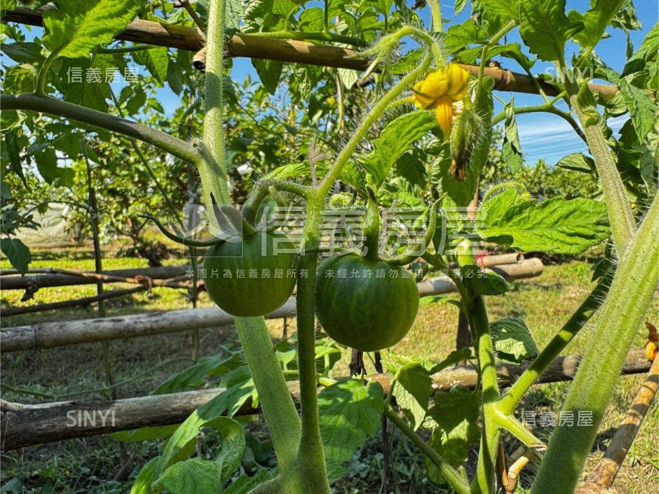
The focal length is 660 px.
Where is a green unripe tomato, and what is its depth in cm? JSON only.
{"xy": [364, 301], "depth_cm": 30.5}
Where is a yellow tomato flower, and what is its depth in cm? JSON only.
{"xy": [442, 92], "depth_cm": 27.6}
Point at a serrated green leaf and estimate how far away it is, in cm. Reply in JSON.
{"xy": [544, 222], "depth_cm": 37.2}
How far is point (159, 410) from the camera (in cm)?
55.0
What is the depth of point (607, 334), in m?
0.288
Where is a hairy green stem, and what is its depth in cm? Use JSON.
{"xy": [271, 388], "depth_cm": 34.4}
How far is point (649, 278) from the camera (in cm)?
28.2
